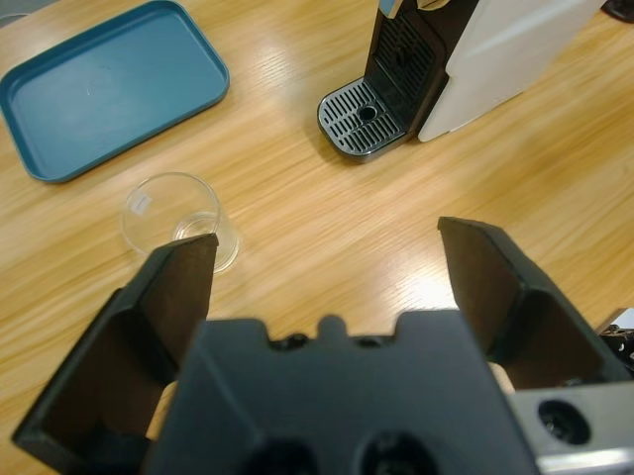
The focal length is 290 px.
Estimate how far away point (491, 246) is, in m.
0.086
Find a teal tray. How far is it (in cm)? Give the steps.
Location: (104, 83)
Endpoints: (13, 138), (205, 38)
Span in pixels = sqrt((205 - 13)^2 + (138 - 38)^2) = 216 px
Actual span: about 24.2 cm
Depth = focal length * actual span / span in pixels = 290 * 24.2 / 216 = 32.5 cm
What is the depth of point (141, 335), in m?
0.075
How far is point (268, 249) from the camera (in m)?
0.306
